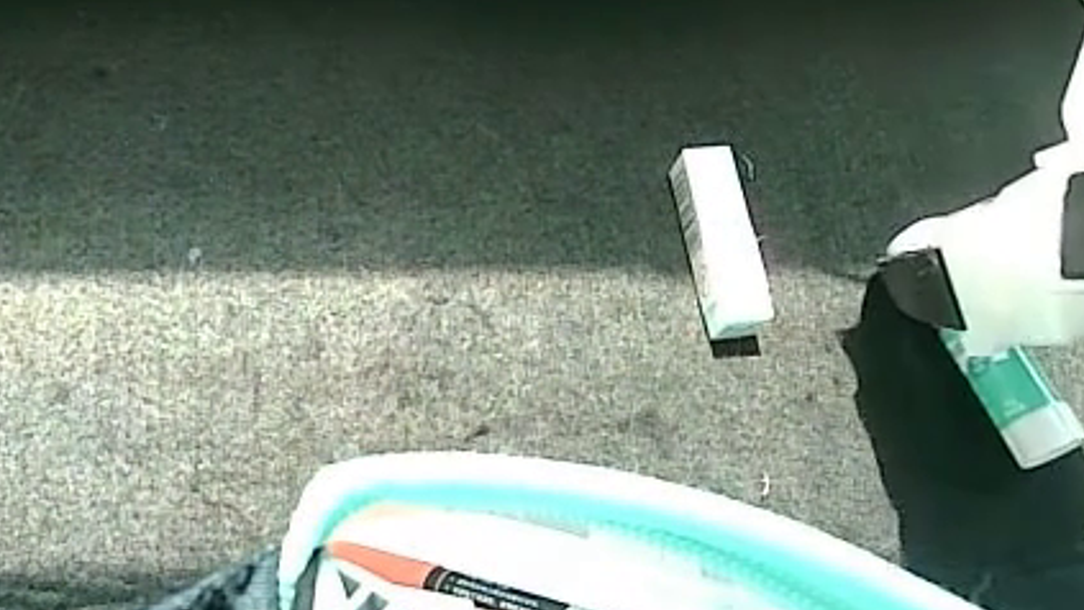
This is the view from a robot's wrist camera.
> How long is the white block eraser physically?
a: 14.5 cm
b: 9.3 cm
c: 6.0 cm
c: 6.0 cm
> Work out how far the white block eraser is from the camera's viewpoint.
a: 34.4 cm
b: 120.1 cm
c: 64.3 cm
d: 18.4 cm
a: 34.4 cm
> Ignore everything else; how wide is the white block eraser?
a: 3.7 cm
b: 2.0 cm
b: 2.0 cm
